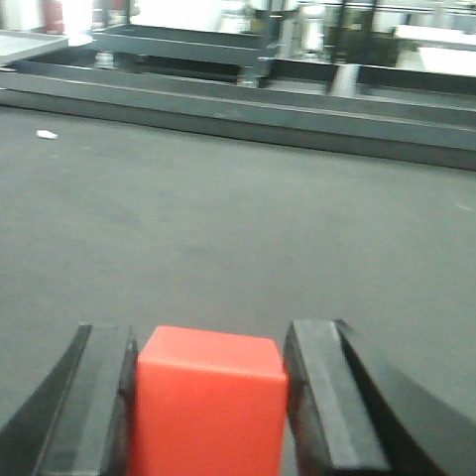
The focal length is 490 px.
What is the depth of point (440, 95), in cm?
179.9
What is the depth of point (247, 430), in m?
0.103
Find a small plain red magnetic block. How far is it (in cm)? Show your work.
Location: (210, 404)
Endpoints: (136, 400), (285, 411)
Span in pixels = sqrt((285 - 136)^2 + (411 - 400)^2) = 149 px
True span: about 3.1 cm
Depth = focal length * true span / span in pixels = 490 * 3.1 / 149 = 10.2 cm
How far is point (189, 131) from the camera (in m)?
1.079
